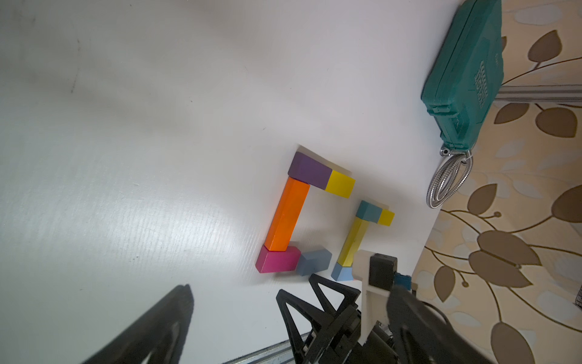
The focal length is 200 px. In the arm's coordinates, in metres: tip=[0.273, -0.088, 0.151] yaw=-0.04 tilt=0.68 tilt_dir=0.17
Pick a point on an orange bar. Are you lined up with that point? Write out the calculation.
Orange bar: at (296, 190)
Where the gripper would land if lowered vertically: (202, 197)
Offset right in the image ≈ 0.104 m
Offset up in the image ≈ -0.014 m (as if seen from straight overhead; perspective puts the point's pixel above the landing spot)
Image right, in the arm's axes = (cos(yaw), sin(yaw)) = (cos(-0.04), sin(-0.04)) = (0.999, -0.040)
Image up, in the arm's axes = (-sin(yaw), cos(yaw)) = (0.040, 0.999)
Move = offset right × image right + offset up × image up = 0.104 × (0.999, -0.040) + (-0.014) × (0.040, 0.999) = (0.103, -0.018) m
New position = tip + move = (0.273, -0.088) + (0.103, -0.018) = (0.376, -0.106) m
Length of the move = √(0.103² + (-0.018)²) = 0.105 m
Lined up (within 0.02 m)? 0.105 ≥ 0.02, so no
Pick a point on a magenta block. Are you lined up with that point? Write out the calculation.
Magenta block: at (271, 261)
Where the gripper would land if lowered vertically: (202, 197)
Offset right in the image ≈ 0.067 m
Offset up in the image ≈ -0.095 m
Image right, in the arm's axes = (cos(yaw), sin(yaw)) = (cos(-0.04), sin(-0.04)) = (0.999, -0.040)
Image up, in the arm's axes = (-sin(yaw), cos(yaw)) = (0.040, 0.999)
Move = offset right × image right + offset up × image up = 0.067 × (0.999, -0.040) + (-0.095) × (0.040, 0.999) = (0.063, -0.098) m
New position = tip + move = (0.273, -0.088) + (0.063, -0.098) = (0.336, -0.186) m
Length of the move = √(0.063² + (-0.098)²) = 0.117 m
Lined up (within 0.02 m)? 0.117 ≥ 0.02, so no
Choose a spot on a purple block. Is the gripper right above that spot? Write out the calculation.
Purple block: at (308, 171)
Where the gripper would land if lowered vertically: (202, 197)
Offset right in the image ≈ 0.121 m
Offset up in the image ≈ 0.007 m
Image right, in the arm's axes = (cos(yaw), sin(yaw)) = (cos(-0.04), sin(-0.04)) = (0.999, -0.040)
Image up, in the arm's axes = (-sin(yaw), cos(yaw)) = (0.040, 0.999)
Move = offset right × image right + offset up × image up = 0.121 × (0.999, -0.040) + 0.007 × (0.040, 0.999) = (0.121, 0.002) m
New position = tip + move = (0.273, -0.088) + (0.121, 0.002) = (0.394, -0.086) m
Length of the move = √(0.121² + 0.002²) = 0.121 m
Lined up (within 0.02 m)? 0.121 ≥ 0.02, so no
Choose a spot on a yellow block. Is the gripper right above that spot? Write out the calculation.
Yellow block: at (354, 238)
Where the gripper would land if lowered vertically: (202, 197)
Offset right in the image ≈ 0.241 m
Offset up in the image ≈ -0.134 m
Image right, in the arm's axes = (cos(yaw), sin(yaw)) = (cos(-0.04), sin(-0.04)) = (0.999, -0.040)
Image up, in the arm's axes = (-sin(yaw), cos(yaw)) = (0.040, 0.999)
Move = offset right × image right + offset up × image up = 0.241 × (0.999, -0.040) + (-0.134) × (0.040, 0.999) = (0.235, -0.144) m
New position = tip + move = (0.273, -0.088) + (0.235, -0.144) = (0.508, -0.232) m
Length of the move = √(0.235² + (-0.144)²) = 0.276 m
Lined up (within 0.02 m)? 0.276 ≥ 0.02, so no
